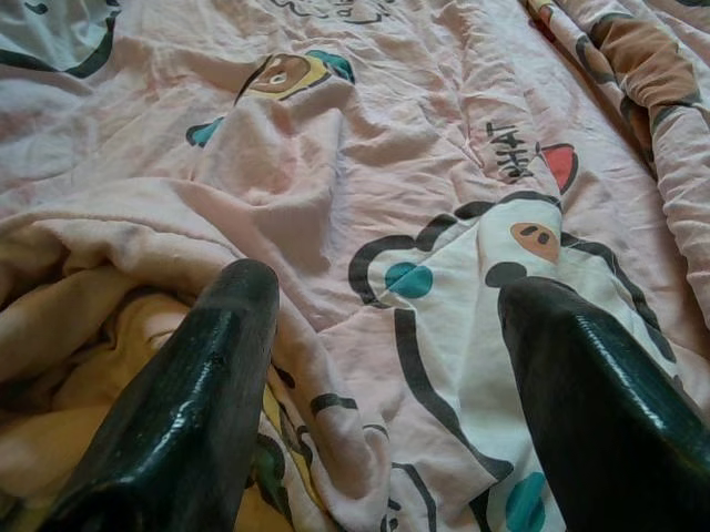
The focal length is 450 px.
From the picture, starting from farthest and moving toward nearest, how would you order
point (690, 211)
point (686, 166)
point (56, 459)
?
point (686, 166), point (690, 211), point (56, 459)

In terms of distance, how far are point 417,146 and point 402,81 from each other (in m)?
0.074

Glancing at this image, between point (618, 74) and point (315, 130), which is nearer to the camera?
point (315, 130)

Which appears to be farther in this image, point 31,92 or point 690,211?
point 31,92

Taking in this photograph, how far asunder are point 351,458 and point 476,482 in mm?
57

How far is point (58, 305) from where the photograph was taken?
161 mm

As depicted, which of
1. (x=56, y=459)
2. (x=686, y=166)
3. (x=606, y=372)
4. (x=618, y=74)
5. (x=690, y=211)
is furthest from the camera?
(x=618, y=74)

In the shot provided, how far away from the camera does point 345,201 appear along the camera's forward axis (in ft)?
0.894

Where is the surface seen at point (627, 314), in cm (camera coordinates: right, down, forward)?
(14.7, 2.7, 23.8)

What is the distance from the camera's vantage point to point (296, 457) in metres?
0.153

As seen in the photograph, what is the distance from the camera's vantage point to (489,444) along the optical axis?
18.6 cm

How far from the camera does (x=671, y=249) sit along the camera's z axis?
0.268 metres

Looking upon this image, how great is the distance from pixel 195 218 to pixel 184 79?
0.606ft

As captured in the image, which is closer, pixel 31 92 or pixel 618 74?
pixel 31 92

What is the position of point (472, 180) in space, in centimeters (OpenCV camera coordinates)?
(7.6, -5.5, 28.9)

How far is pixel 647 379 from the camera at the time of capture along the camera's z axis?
6.0cm

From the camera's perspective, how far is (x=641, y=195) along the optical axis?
0.296 m

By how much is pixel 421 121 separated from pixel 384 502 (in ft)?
0.819

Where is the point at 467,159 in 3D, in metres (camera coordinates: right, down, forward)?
(0.077, -0.072, 0.303)

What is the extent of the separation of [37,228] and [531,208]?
0.247 meters

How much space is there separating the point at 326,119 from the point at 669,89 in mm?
261

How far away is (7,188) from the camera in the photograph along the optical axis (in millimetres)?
249

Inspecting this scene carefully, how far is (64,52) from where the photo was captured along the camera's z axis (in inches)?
12.88
